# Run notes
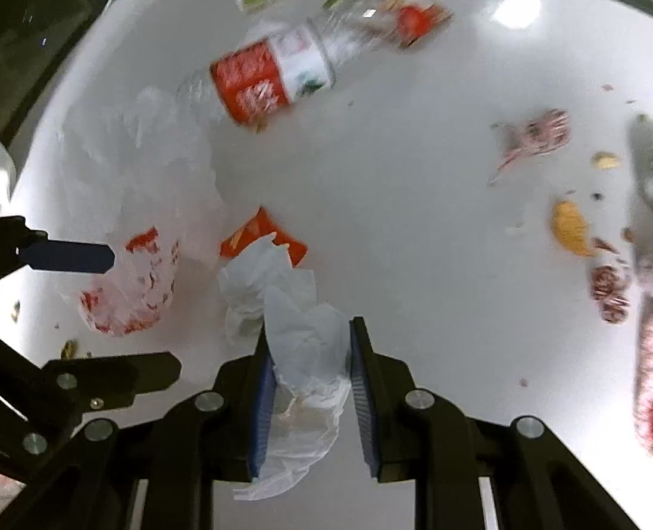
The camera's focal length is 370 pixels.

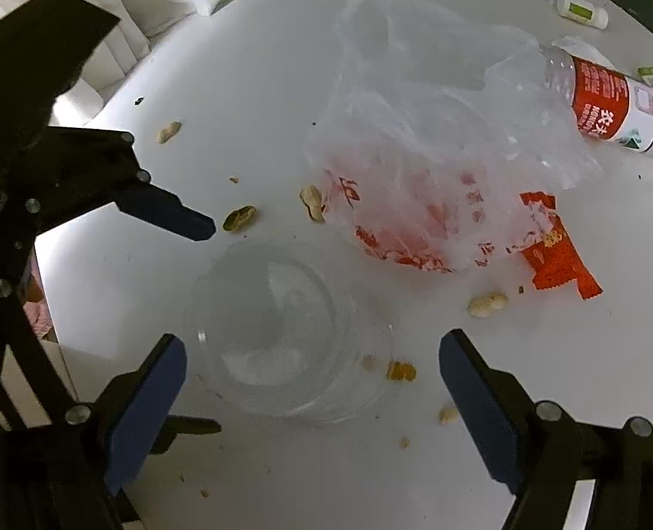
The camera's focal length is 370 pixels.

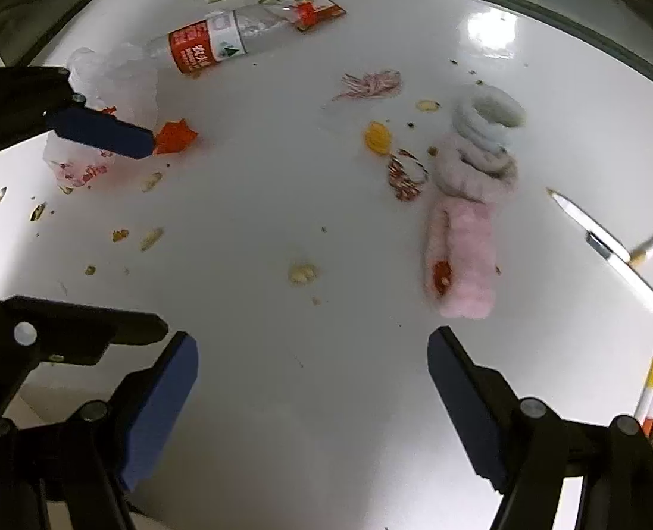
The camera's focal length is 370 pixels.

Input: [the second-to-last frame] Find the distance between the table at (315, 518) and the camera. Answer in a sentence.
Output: I'd estimate 189 millimeters.
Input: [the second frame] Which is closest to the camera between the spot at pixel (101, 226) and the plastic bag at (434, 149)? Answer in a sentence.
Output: The plastic bag at (434, 149) is the nearer one.
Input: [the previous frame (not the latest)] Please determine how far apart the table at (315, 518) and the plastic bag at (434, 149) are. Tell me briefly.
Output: Approximately 230 millimeters.
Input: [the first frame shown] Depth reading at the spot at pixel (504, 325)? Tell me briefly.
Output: 163 millimeters.
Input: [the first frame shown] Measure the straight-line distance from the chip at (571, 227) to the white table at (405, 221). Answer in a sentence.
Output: I get 100 millimeters.
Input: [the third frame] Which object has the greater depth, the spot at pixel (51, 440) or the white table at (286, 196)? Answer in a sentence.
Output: The white table at (286, 196) is further.
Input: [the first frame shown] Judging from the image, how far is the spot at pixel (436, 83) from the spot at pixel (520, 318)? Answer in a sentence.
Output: My estimate is 156 millimeters.
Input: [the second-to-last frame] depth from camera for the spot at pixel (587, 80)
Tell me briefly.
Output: Maybe 186 millimeters.
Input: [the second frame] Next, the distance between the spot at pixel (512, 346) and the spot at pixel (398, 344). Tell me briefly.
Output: Around 73 millimeters, point to point.
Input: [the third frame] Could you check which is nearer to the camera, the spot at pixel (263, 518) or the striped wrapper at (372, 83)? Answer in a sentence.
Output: Pretty sure it's the spot at pixel (263, 518).
